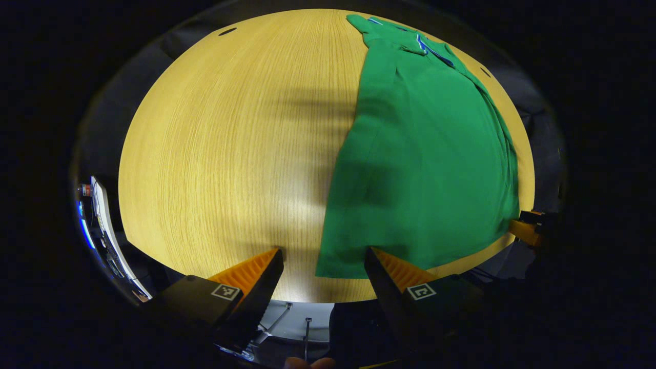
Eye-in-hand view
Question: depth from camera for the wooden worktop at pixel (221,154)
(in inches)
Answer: 6 inches

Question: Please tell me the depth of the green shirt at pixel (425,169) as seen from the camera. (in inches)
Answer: 6 inches

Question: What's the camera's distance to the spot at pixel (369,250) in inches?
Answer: 6 inches

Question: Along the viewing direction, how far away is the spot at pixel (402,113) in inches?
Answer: 6 inches

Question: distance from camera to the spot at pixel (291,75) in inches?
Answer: 6 inches

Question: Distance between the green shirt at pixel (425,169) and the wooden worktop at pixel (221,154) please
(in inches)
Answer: 9 inches

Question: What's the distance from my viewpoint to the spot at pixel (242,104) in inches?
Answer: 6 inches

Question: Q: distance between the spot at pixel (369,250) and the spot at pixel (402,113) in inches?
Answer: 7 inches

